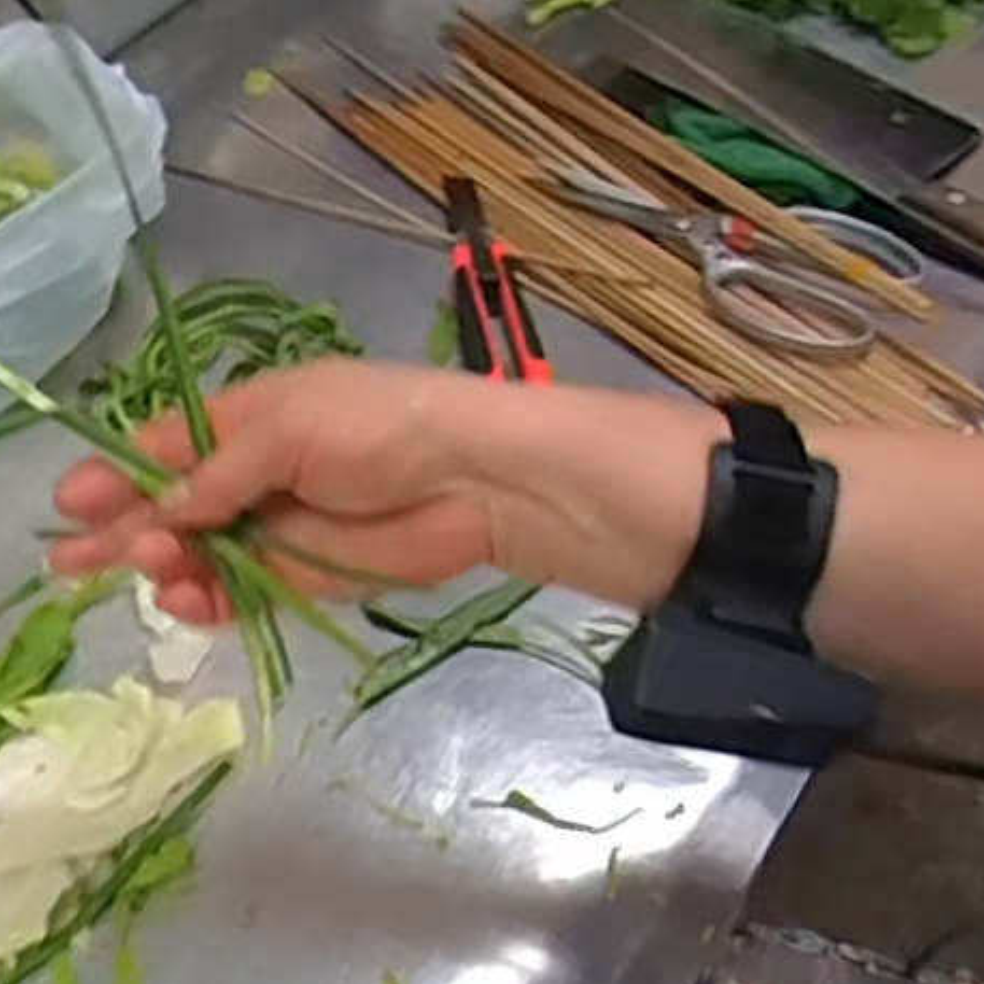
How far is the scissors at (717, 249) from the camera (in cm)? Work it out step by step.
Opposite edges: (544, 166), (869, 352)
True span parallel to the image plane ≈ 20.9 cm
Apparent span = √((869 − 544)² + (352 − 166)²) = 374 px
Focal length ≈ 1300 px
Depth = focal length × true span ÷ apparent span = 1300 × 20.9 ÷ 374 = 72.6 cm
